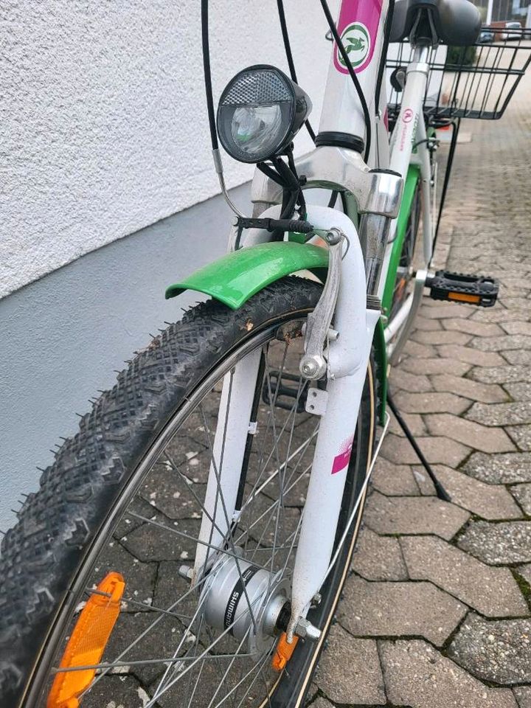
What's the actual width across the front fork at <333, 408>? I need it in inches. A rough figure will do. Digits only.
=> 5
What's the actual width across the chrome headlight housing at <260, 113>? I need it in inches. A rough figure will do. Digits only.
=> 3
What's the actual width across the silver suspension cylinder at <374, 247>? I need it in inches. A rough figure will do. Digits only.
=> 1
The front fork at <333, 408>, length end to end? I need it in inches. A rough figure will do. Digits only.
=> 18
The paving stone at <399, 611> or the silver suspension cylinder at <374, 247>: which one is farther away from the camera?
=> paving stone
